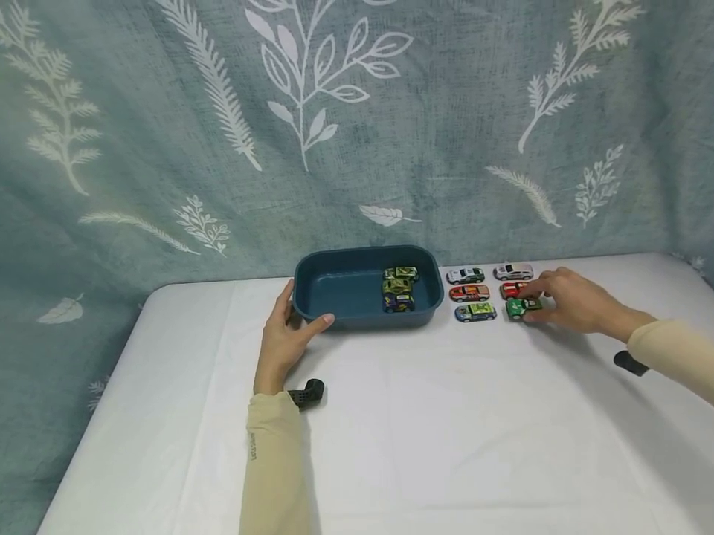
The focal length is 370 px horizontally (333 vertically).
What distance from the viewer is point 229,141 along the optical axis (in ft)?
1.571

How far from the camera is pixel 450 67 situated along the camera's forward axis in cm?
40.6

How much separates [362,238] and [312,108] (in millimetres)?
276

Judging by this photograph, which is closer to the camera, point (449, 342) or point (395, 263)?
point (449, 342)

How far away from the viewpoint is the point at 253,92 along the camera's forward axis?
0.412 metres

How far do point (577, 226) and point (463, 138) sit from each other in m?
0.293

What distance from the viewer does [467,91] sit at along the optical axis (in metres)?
0.430

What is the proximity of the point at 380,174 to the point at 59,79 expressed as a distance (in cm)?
40.2

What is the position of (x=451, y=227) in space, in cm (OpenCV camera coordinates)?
(16.1, -7.5, 63.4)

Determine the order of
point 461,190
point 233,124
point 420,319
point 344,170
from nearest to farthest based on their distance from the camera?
point 233,124
point 344,170
point 461,190
point 420,319

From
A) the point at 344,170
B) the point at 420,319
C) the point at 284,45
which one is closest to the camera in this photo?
the point at 284,45

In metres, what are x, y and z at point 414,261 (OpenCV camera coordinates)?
(0.105, -0.012, 0.681)

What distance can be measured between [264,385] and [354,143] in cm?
38.1

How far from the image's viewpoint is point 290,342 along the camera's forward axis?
1.741 ft

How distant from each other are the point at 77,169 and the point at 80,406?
16.02 inches

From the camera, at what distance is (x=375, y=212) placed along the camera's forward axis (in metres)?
0.586

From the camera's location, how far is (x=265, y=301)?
26.82 inches

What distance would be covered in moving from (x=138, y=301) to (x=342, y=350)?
0.422 metres

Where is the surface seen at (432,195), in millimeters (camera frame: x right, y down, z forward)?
(115, -123, 570)

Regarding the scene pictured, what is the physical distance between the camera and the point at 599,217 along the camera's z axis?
24.61 inches

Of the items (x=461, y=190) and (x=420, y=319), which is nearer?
(x=461, y=190)

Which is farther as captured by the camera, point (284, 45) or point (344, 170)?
point (344, 170)

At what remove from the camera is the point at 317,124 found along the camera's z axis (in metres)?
0.454
